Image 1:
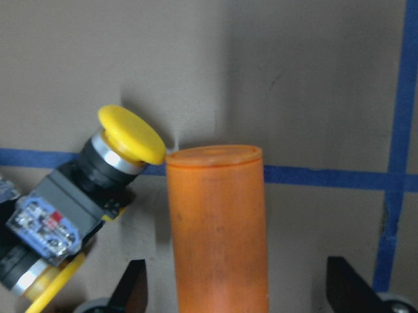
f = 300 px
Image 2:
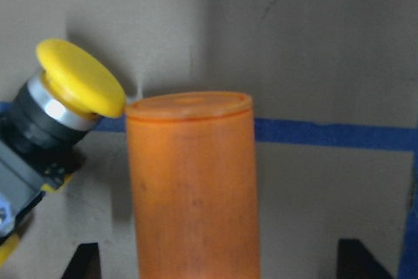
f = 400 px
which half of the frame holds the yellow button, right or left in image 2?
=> Left.
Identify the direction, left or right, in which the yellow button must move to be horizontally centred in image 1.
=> Right.
